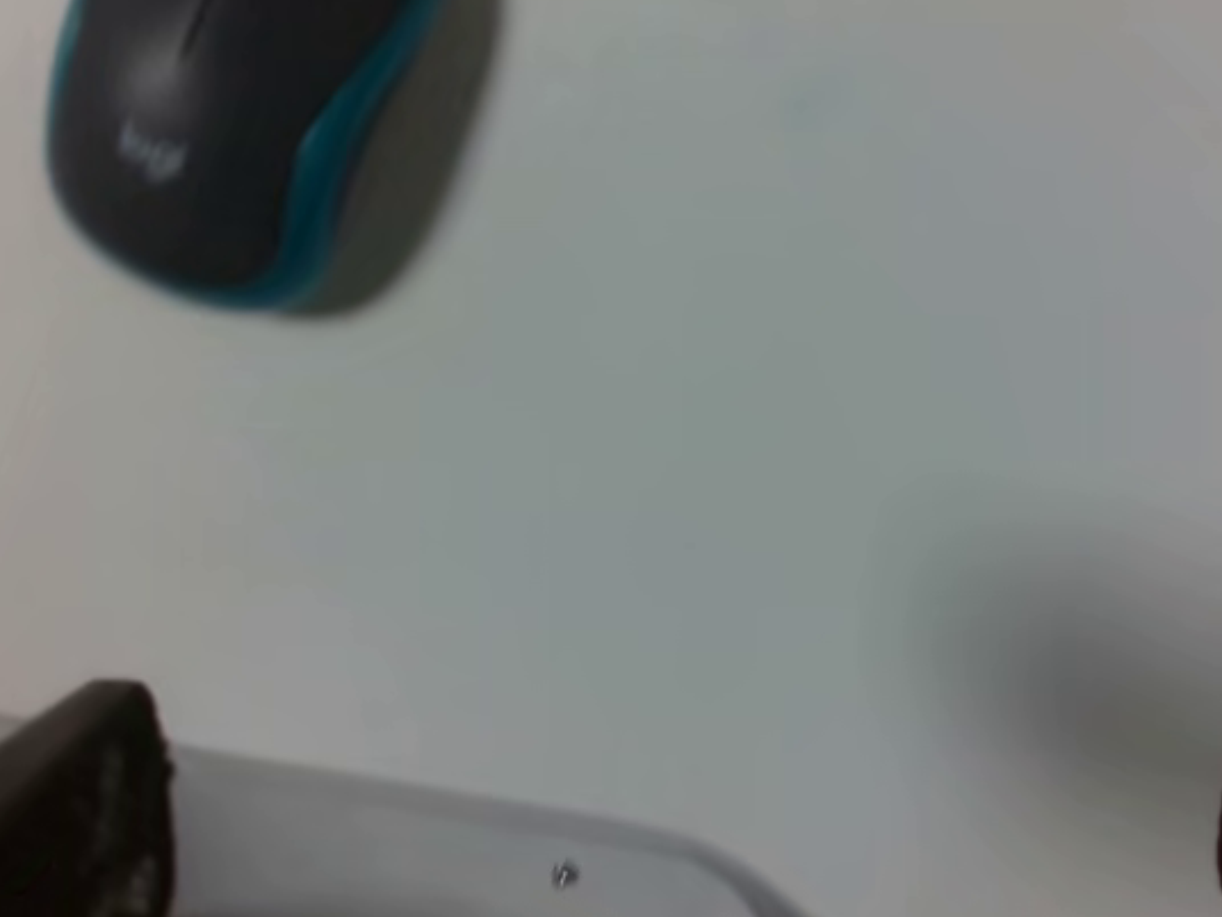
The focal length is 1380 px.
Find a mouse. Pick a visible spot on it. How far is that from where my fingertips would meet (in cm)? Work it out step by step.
Where the fingertips would meet: at (672, 771), depth ≈ 12.0 cm
Mouse: at (251, 14), depth ≈ 23.3 cm
Ahead = object depth − fingertip depth = 23.3 − 12.0 = 11.3 cm
Right of the fingertips ≈ -6.8 cm
Down from the fingertips ≈ -9.8 cm
Straight-line distance = √(ahead² + right² + down²) = √(11.3² + (-6.8)² + (-9.8)²) = 16.4 cm
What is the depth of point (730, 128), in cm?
26.1
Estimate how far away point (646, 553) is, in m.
0.284
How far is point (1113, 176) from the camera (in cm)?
25.4
